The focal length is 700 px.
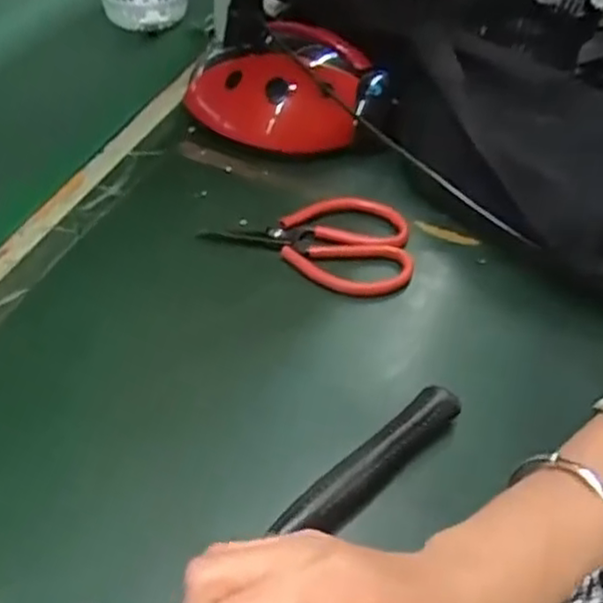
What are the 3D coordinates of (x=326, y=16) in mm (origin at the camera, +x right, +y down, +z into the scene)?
(19, -230, 571)

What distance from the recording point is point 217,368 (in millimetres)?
449

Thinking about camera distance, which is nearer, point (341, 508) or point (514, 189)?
point (341, 508)

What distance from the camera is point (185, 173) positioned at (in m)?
0.548

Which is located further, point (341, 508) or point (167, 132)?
point (167, 132)

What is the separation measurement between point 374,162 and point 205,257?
16.1 cm

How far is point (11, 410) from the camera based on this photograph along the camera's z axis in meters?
0.401

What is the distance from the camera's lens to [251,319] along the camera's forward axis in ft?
1.526

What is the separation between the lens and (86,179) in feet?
1.743

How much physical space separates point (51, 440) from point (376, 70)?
0.371m

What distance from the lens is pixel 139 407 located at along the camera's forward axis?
42.9cm

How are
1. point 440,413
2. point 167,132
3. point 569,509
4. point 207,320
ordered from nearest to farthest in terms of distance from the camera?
1. point 569,509
2. point 440,413
3. point 207,320
4. point 167,132

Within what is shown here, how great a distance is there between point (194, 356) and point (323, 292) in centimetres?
9.8

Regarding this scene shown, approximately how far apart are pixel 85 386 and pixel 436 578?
0.247m

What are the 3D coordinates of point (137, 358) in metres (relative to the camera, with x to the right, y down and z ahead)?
(-0.103, 0.036, 0.436)

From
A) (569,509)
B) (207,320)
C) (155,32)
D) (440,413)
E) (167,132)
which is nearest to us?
(569,509)

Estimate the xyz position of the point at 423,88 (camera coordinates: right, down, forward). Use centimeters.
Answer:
(9.0, -15.8, 52.9)

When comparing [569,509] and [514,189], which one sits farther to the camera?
[514,189]

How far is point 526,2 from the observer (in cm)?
59.8

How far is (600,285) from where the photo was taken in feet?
1.531

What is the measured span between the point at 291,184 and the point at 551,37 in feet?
0.933

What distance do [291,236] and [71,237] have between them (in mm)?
156

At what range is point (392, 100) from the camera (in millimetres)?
558
